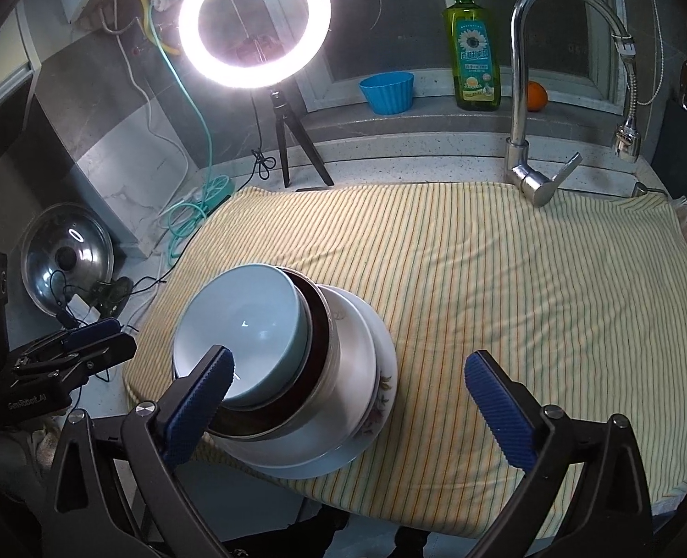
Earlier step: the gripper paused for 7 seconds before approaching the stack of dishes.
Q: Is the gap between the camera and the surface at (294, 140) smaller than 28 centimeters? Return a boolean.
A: False
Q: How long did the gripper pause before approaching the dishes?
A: 7 seconds
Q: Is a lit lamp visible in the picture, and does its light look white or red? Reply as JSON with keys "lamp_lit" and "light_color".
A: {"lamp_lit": true, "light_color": "white"}
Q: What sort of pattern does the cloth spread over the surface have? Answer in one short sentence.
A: The cloth has a pattern of thin stripes.
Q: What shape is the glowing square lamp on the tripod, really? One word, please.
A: Round
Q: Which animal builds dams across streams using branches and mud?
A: The beaver
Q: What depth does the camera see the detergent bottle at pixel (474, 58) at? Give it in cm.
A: 32.6
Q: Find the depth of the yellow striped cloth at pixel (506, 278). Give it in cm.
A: 26.9
